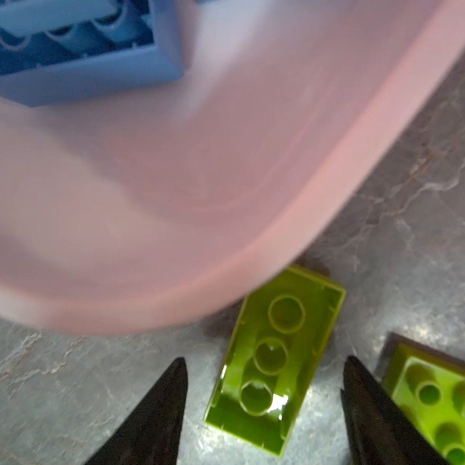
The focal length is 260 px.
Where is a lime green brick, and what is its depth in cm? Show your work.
Pixel: (291, 310)
Opposite edges: (239, 436), (306, 269)
Size in pixels = √((306 − 239)² + (436 − 269)²) = 180 px
True size ≈ 6.5 cm
Depth = focal length × true size / size in pixels = 260 × 6.5 / 180 = 9.4 cm
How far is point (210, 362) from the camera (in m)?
0.11
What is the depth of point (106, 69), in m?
0.08
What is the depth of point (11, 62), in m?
0.08
